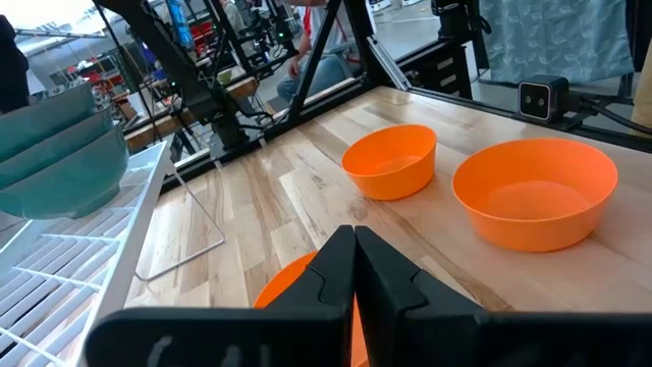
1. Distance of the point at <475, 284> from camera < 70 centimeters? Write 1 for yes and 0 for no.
1
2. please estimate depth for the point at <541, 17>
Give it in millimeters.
1934 millimeters
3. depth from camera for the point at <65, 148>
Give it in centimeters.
24.8 centimeters
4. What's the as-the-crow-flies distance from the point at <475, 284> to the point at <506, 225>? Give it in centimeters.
5.4 centimeters
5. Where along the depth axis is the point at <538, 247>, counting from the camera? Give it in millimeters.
258 millimeters
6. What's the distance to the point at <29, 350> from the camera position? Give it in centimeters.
16.3 centimeters
